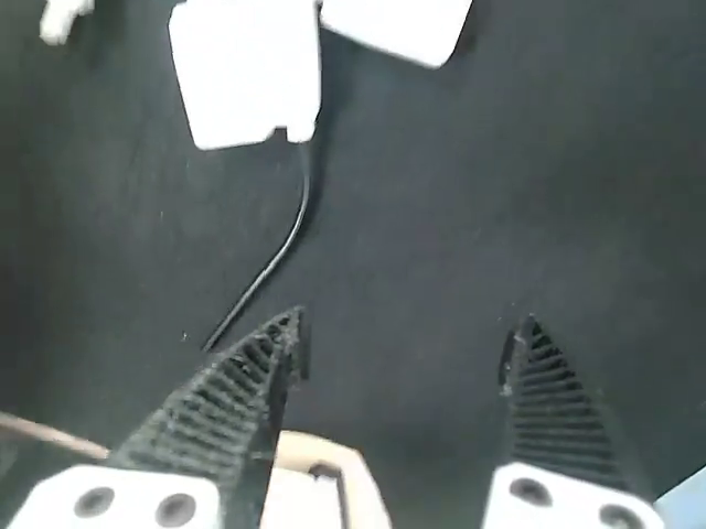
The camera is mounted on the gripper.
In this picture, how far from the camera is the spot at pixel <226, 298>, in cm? 23.9 centimeters
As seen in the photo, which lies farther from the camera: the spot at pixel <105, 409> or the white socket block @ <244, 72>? The spot at pixel <105, 409>
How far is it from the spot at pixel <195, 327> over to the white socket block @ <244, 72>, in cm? 12.4 centimeters
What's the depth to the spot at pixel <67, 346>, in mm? 248 millimeters
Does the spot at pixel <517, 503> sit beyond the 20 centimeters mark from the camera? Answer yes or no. No
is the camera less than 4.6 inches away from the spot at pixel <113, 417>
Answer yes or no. No
